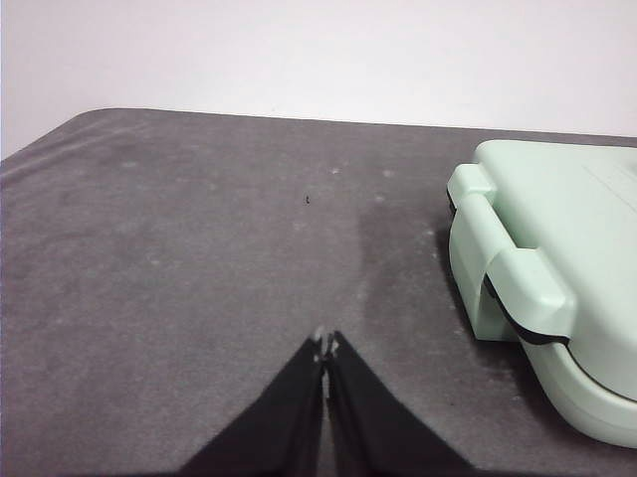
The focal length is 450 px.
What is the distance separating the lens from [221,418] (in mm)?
243

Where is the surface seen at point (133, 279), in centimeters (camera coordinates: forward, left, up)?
(33.9, 14.4, -3.1)

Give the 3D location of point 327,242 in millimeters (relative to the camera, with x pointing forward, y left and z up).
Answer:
(397, -2, -3)

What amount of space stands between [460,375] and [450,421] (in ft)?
0.117

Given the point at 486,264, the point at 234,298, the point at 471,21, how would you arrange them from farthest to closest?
the point at 471,21, the point at 234,298, the point at 486,264

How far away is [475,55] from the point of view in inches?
25.86

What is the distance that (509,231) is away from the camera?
11.56 inches

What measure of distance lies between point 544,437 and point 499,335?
0.221 feet

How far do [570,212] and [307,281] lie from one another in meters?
0.185

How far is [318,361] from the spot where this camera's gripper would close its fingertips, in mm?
32

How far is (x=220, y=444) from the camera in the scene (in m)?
0.072

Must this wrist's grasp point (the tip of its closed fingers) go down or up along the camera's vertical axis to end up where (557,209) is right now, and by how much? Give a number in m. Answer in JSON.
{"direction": "up", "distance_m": 0.045}

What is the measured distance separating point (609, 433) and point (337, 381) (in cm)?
18.4

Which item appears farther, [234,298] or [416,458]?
[234,298]

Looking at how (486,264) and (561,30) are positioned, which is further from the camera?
(561,30)

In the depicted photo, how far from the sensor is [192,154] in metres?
0.555

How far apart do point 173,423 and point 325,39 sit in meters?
0.565

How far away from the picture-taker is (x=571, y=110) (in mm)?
700

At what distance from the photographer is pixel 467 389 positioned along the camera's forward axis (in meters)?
0.267

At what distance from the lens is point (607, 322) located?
19.8 cm

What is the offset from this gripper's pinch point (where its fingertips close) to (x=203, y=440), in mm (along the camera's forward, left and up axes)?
(99, 62, -76)

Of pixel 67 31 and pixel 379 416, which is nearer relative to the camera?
pixel 379 416

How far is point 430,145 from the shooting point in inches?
24.54

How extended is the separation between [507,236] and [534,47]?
1.632ft

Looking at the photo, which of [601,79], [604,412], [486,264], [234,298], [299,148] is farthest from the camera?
[601,79]

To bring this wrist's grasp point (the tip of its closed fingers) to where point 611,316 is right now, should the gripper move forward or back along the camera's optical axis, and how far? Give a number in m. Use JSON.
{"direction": "forward", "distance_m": 0.067}

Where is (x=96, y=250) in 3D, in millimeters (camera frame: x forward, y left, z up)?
(369, 187, -10)
